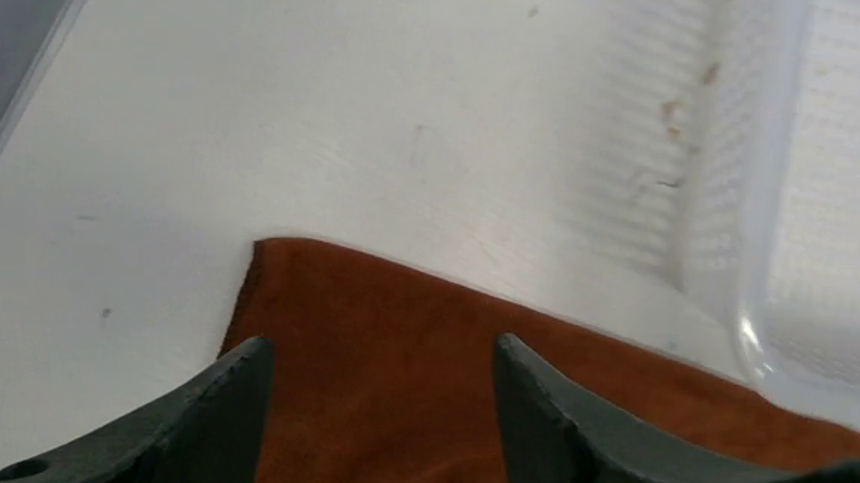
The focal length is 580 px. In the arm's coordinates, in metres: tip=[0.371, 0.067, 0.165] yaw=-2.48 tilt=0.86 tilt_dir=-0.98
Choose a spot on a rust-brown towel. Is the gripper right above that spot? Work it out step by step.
Rust-brown towel: pixel (381, 439)
Going straight down, the gripper lands at: (368, 297)
Gap right in the image ≈ 0.007 m
Gap up in the image ≈ -0.074 m
Image right, in the arm's axes = (cos(yaw), sin(yaw)) = (cos(-2.48), sin(-2.48)) = (-0.789, -0.614)
Image up, in the arm's axes = (-sin(yaw), cos(yaw)) = (0.614, -0.789)
Move = gap right * image right + gap up * image up = 0.007 * (-0.789, -0.614) + (-0.074) * (0.614, -0.789) = (-0.051, 0.054) m
Target = tip + move = (0.371, 0.067) + (-0.051, 0.054) = (0.320, 0.121) m
Distance to move = sqrt((-0.051)^2 + 0.054^2) = 0.074 m
Lined up (within 0.02 m)? 0.074 >= 0.02, so no
